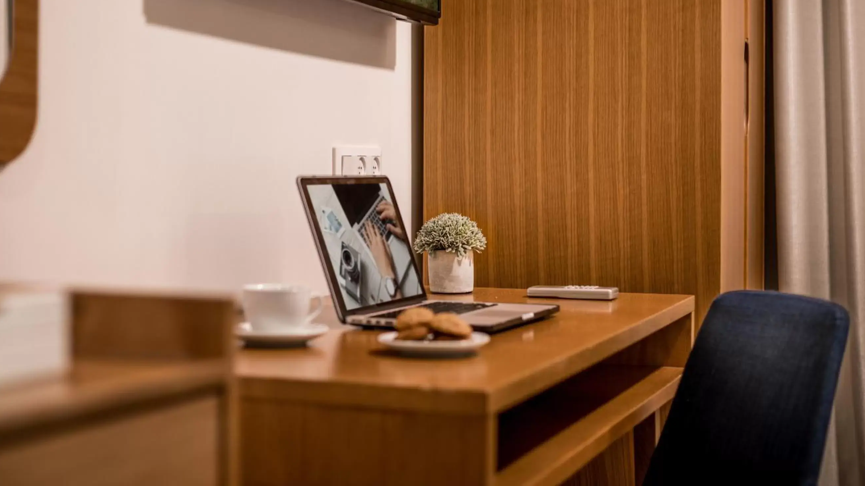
- depth reading for the white coffee cup (m): 2.01
- real distance the laptop keyboard seen at (x=438, y=308) to the white plate seen at (x=435, y=346) (m): 0.39
- distance the laptop seen at (x=383, y=258) to the remote control seen at (x=574, y=291) (m): 0.40
- the white plate seen at (x=435, y=346) depth estimate (m): 1.91
- the laptop distance to camera (m): 2.37
- the white coffee cup seen at (x=279, y=307) to the surface at (x=793, y=319) dist (m): 0.77
- the surface at (x=793, y=319) camera range (m): 2.19
